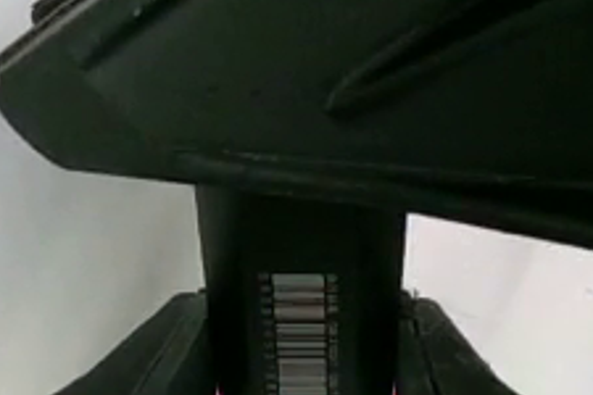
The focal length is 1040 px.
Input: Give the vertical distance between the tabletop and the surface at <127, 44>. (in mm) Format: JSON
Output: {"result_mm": 170}
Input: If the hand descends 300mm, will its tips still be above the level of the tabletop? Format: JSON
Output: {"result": false}
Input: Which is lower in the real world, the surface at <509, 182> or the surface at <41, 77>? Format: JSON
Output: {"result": "surface at <41, 77>"}
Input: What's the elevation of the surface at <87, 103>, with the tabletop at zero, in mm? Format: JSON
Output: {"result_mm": 165}
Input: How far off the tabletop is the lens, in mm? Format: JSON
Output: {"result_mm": 256}
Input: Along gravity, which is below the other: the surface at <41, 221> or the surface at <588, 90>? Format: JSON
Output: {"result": "surface at <41, 221>"}
